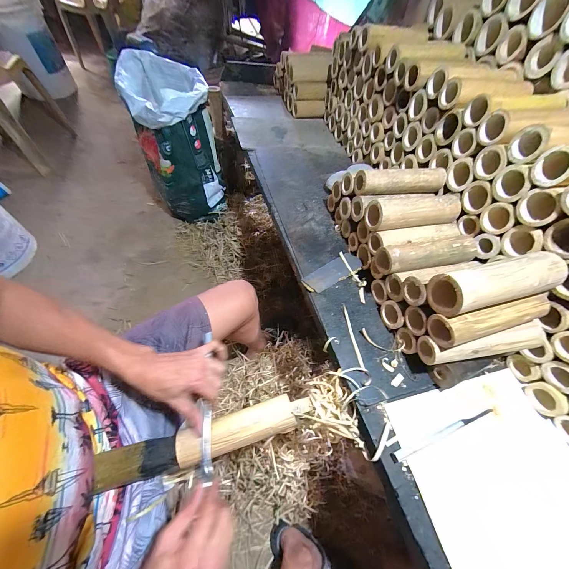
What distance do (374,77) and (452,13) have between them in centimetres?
21.3

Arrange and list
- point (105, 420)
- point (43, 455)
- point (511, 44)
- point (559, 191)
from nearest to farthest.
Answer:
point (43, 455), point (559, 191), point (105, 420), point (511, 44)

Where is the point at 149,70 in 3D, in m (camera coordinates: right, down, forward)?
(-0.582, -0.922, 1.039)

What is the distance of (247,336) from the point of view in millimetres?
680

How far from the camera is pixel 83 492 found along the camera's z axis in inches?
11.24

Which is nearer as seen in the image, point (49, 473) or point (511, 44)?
point (49, 473)

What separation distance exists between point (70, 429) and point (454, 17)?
3.580 ft

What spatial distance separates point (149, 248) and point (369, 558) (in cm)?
147.0

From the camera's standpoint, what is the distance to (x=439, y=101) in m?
0.48

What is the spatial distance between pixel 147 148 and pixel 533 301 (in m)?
1.31

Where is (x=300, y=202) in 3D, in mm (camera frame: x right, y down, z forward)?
(41, -218, 639)

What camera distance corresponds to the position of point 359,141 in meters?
0.74

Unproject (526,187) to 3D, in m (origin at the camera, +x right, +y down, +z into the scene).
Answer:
(0.371, -0.149, 0.370)

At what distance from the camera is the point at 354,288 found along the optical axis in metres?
0.50

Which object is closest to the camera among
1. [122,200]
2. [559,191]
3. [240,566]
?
[559,191]

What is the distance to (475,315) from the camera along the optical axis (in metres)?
0.34

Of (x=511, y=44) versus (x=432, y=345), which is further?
(x=511, y=44)

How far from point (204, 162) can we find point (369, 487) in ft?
4.33

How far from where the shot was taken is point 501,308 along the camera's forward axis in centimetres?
34.9

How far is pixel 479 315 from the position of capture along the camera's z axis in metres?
0.34

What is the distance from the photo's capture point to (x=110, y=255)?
3.979 feet

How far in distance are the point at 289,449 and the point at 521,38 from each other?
1.02 m

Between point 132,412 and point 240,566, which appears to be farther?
point 240,566
